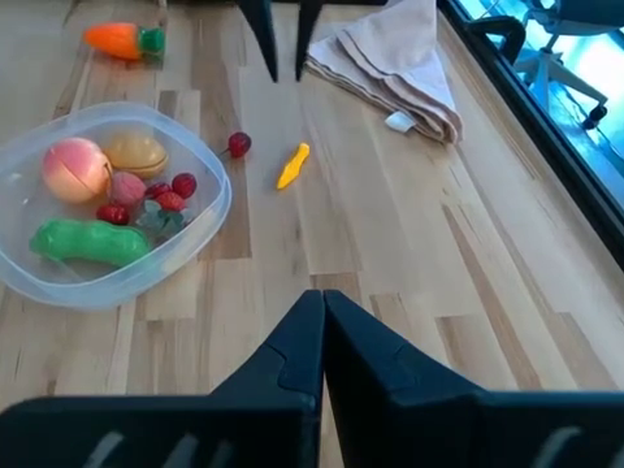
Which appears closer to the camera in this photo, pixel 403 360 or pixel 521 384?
pixel 403 360

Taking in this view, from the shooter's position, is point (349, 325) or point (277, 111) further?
point (277, 111)

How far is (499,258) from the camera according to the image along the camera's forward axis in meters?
0.366

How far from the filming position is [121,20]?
53.2cm

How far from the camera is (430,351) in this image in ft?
1.003

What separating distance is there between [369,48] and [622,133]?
6.749 feet

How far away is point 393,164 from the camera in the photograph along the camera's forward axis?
1.384 ft

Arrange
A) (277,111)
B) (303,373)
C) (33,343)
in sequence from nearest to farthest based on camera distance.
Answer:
(303,373), (33,343), (277,111)

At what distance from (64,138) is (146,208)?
0.100 m

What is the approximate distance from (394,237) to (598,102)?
230.5cm

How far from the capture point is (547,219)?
1.314 feet

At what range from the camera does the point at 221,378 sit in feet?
0.897

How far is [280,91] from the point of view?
1.558 ft

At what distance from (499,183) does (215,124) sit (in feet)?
0.943

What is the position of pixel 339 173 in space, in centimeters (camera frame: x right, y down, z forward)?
(2.6, -5.7, 40.4)

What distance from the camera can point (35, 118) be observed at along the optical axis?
0.400 m

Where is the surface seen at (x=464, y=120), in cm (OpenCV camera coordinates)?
(16.8, -12.6, 47.9)
